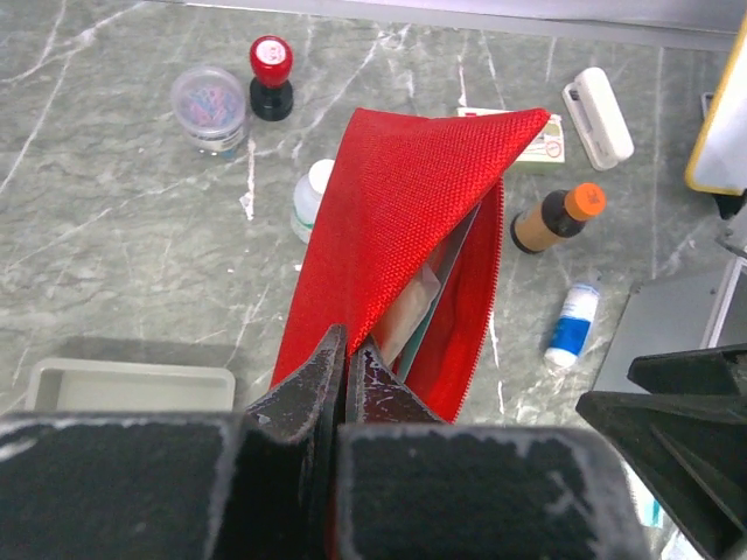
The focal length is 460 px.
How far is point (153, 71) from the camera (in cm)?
42.4
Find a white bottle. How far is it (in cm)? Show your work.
Pixel: (579, 308)
Edges: (557, 369), (589, 285)
Apparent span = sqrt((589 - 557)^2 + (369 - 285)^2) = 90 px
Physical span: about 8.7 cm
Distance from the camera = focal length * physical span / apparent span = 460 * 8.7 / 90 = 44.5 cm
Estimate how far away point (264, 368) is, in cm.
39.5
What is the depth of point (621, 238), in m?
0.496
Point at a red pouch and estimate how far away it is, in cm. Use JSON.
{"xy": [411, 175], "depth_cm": 14.1}
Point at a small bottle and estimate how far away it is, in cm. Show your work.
Pixel: (558, 218)
Edges: (548, 195), (568, 237)
Apparent span = sqrt((568 - 548)^2 + (237 - 195)^2) = 47 px
Physical span: about 4.2 cm
Distance from the camera = focal length * physical span / apparent span = 460 * 4.2 / 47 = 41.1 cm
